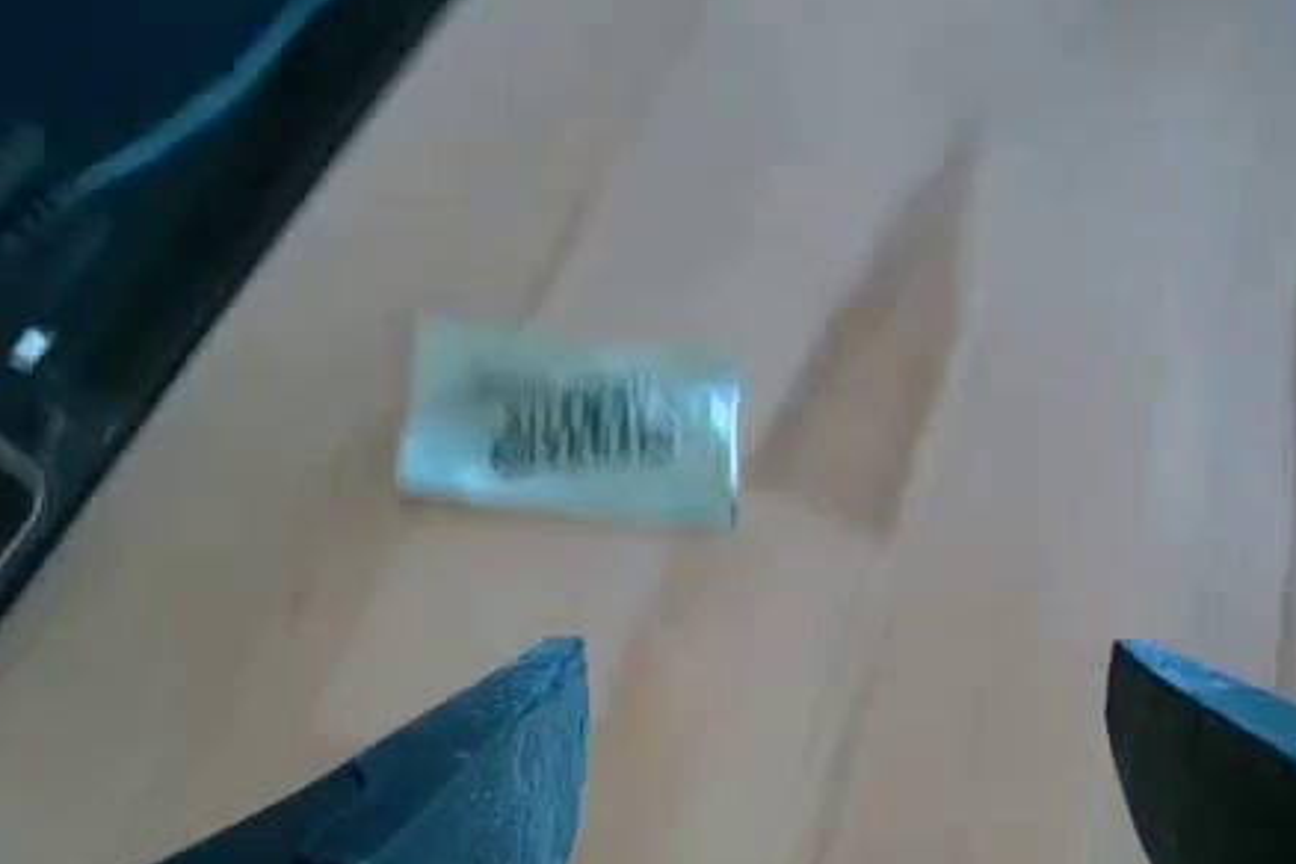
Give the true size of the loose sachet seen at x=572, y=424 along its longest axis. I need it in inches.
around 2.5 inches
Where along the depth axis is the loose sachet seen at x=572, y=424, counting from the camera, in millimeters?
around 181 millimeters
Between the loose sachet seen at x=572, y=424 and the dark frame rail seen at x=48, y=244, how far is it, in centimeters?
around 9.6 centimeters
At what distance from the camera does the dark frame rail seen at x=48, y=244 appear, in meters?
around 0.167 meters
